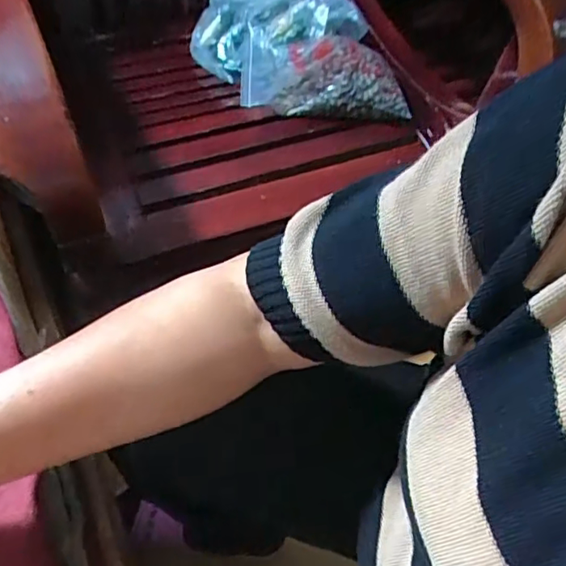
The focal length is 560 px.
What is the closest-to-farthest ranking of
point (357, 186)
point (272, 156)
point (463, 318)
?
point (463, 318) → point (357, 186) → point (272, 156)

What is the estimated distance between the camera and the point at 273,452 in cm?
48.2

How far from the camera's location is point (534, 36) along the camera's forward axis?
61.4cm

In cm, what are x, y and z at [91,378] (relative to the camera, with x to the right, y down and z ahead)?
(-11.1, 5.5, 32.3)

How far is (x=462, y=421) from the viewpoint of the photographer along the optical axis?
0.281 metres

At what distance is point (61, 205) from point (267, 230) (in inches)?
11.02

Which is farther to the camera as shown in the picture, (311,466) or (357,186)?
(311,466)

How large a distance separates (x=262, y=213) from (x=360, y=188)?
0.354m

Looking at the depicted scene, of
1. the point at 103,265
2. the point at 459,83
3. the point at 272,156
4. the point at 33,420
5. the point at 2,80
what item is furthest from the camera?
the point at 459,83

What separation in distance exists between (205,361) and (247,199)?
37.5 centimetres

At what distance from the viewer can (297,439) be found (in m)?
0.483

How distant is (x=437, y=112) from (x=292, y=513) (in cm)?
54.6

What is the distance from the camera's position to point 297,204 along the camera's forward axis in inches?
27.94

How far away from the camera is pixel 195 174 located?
2.284 feet

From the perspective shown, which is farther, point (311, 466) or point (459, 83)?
point (459, 83)

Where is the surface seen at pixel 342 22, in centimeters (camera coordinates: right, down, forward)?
(8.2, -36.0, 76.8)

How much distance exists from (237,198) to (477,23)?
23.66 inches

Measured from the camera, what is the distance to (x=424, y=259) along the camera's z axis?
27.9 centimetres

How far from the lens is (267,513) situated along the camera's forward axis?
48.8 cm

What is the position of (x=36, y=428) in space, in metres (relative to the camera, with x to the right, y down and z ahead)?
(-0.138, 0.082, 0.313)

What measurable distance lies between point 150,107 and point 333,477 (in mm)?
549

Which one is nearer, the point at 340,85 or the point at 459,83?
the point at 340,85

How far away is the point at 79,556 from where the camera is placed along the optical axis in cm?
46.2
